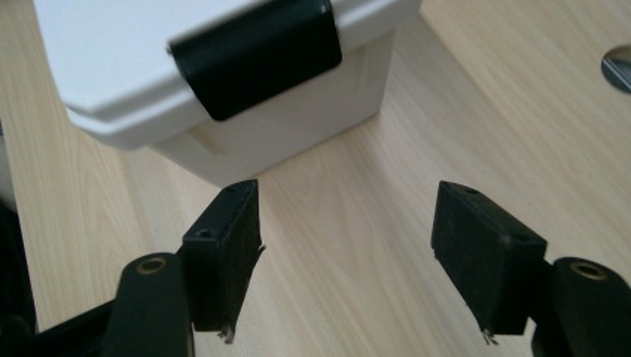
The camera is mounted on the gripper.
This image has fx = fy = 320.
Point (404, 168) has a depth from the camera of 26 centimetres.
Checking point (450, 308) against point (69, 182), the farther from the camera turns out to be point (69, 182).
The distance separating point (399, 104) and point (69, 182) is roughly 30 centimetres.
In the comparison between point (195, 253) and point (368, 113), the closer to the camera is point (195, 253).
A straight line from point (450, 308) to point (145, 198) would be 26 centimetres long.
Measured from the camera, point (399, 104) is 28 centimetres away.
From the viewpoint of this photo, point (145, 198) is 28 centimetres away.
